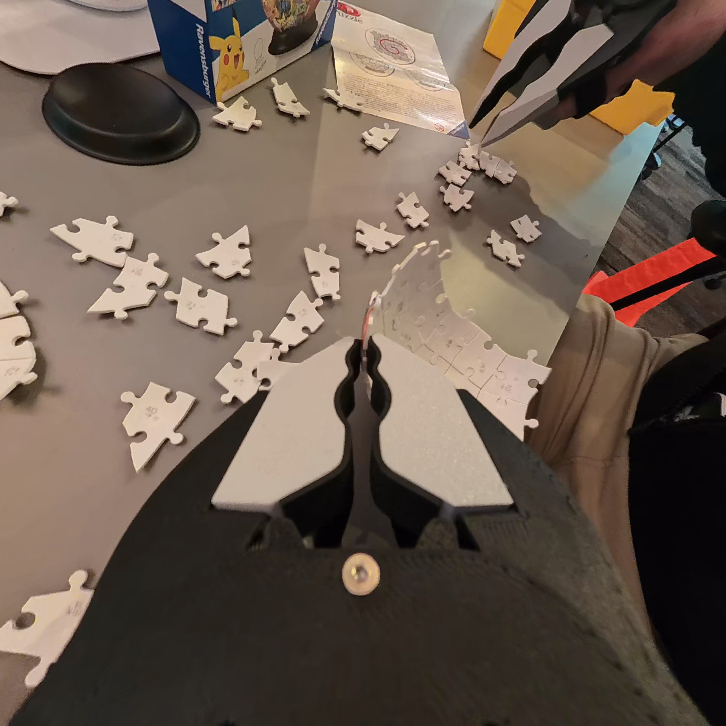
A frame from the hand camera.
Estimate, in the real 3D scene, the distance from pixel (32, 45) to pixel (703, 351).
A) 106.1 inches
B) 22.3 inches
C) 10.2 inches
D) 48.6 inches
B) 22.3 inches
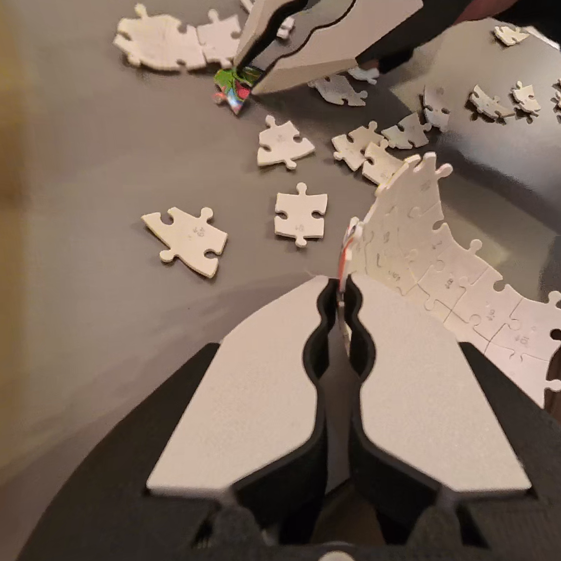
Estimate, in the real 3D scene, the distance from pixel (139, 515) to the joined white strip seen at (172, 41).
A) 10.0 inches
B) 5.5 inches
A) 10.0 inches
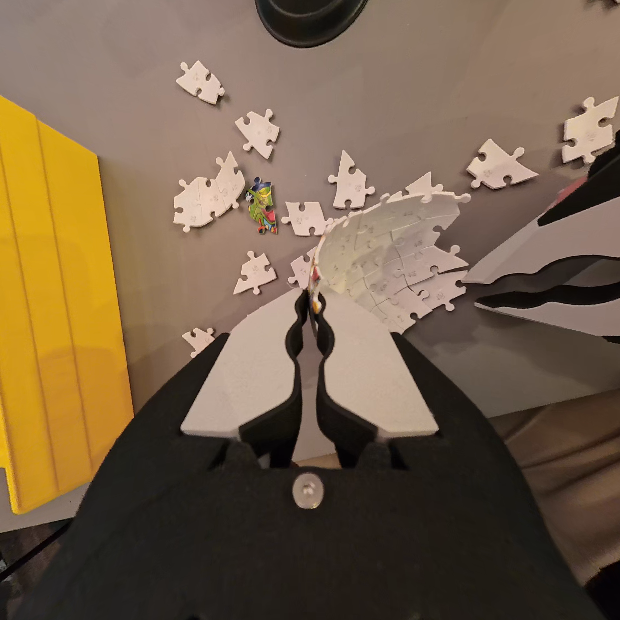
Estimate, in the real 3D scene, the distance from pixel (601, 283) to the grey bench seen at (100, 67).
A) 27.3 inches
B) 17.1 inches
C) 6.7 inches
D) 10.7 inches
B) 17.1 inches
